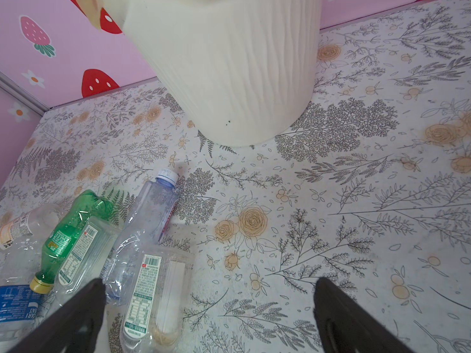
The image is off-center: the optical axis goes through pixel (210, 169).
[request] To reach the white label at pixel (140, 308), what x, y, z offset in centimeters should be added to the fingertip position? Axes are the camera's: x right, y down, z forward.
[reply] [-7.5, 9.3, 14.1]
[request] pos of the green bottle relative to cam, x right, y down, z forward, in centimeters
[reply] [-19.8, 5.6, 35.8]
